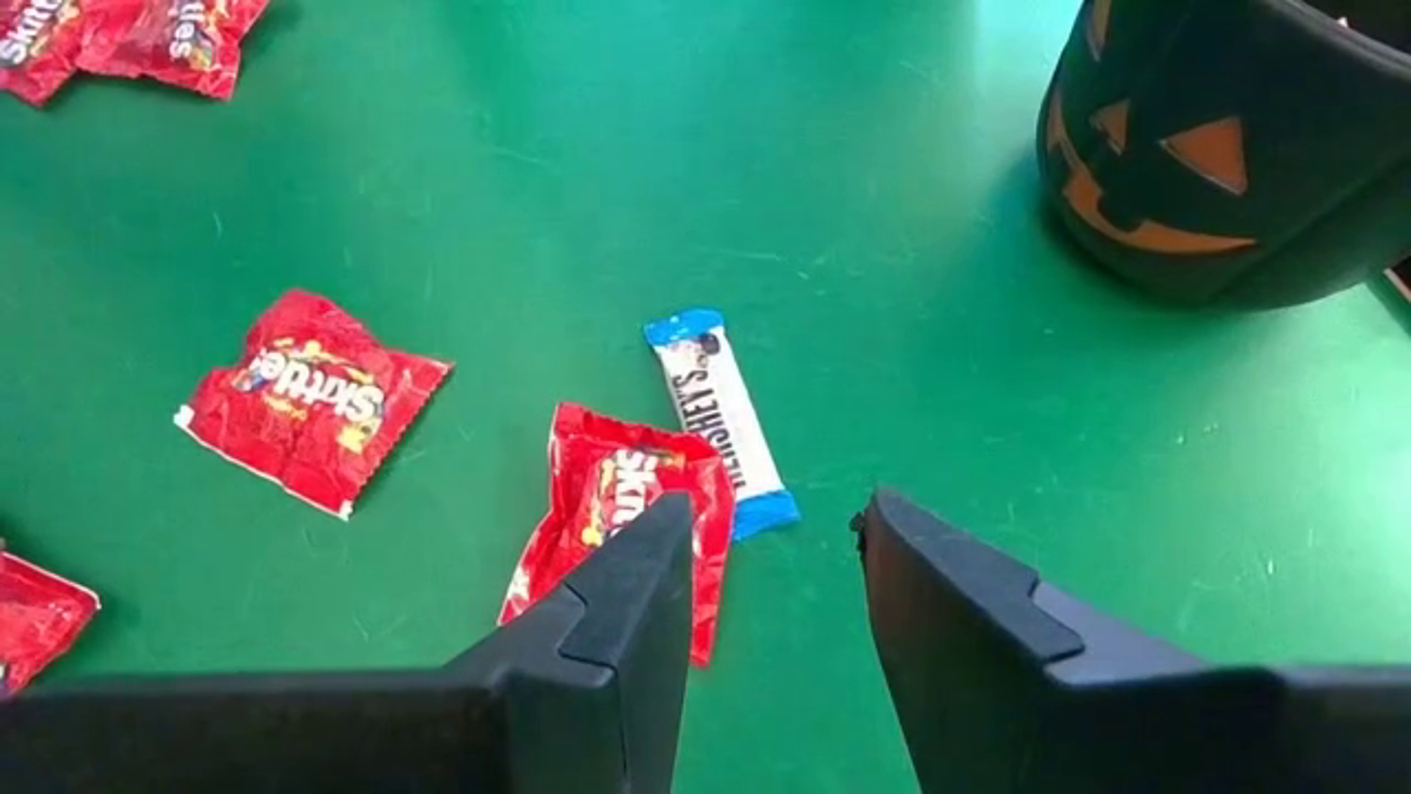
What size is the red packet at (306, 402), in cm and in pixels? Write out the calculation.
Physical size ≈ 6.9 cm
Edge pixels: (264, 477), (354, 319)
Apparent size = √((354 - 264)² + (477 - 319)²) = 182 px
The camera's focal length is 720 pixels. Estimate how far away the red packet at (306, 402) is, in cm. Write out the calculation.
Depth = focal length × physical size / apparent size = 720 × 6.9 / 182 = 27.3 cm
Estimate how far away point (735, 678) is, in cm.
24.2
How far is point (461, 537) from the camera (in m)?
0.259
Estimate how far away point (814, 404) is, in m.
0.286
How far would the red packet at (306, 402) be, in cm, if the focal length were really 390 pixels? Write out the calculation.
Depth = focal length × physical size / apparent size = 390 × 6.9 / 182 = 14.8 cm
